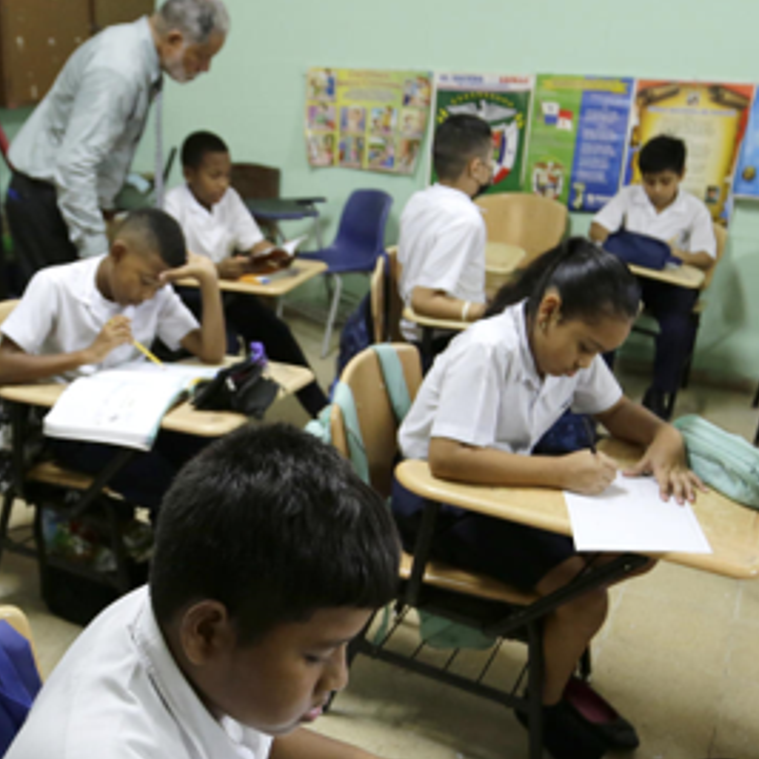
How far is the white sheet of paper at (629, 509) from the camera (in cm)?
175.4
